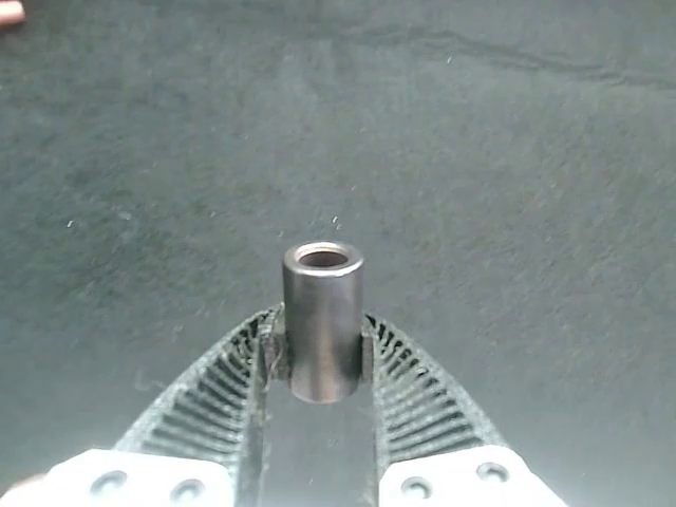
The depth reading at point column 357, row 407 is 8 in.
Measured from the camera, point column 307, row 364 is 5 in away.
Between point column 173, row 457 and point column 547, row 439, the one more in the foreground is point column 173, row 457.
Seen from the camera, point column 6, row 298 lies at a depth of 7 in.
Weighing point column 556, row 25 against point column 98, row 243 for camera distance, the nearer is point column 98, row 243.
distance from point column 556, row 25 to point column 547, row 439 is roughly 10 in
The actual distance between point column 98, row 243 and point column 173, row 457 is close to 5 in.
